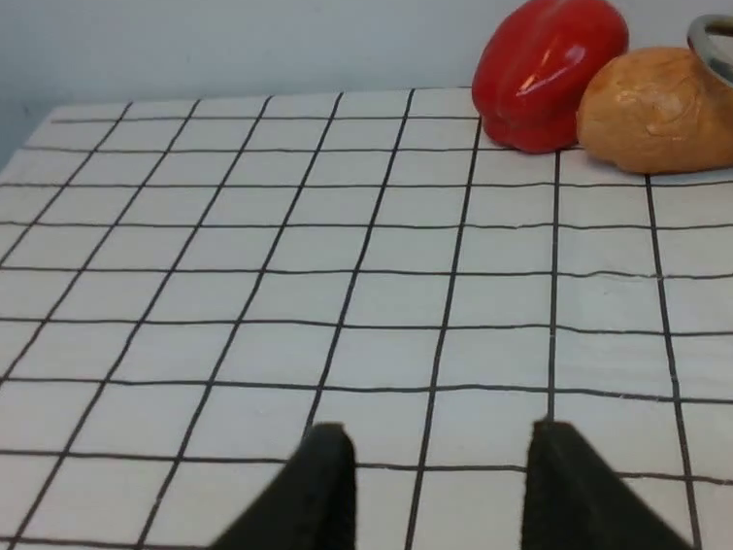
Measured from the camera, the spot at (x=6, y=506) is three hundred thirty-four millimetres away.
Comparing the spot at (x=703, y=370) with the spot at (x=196, y=8), the nearer to the camera is the spot at (x=703, y=370).
The range from the camera to the spot at (x=263, y=205) is four hundred eighty-two millimetres.
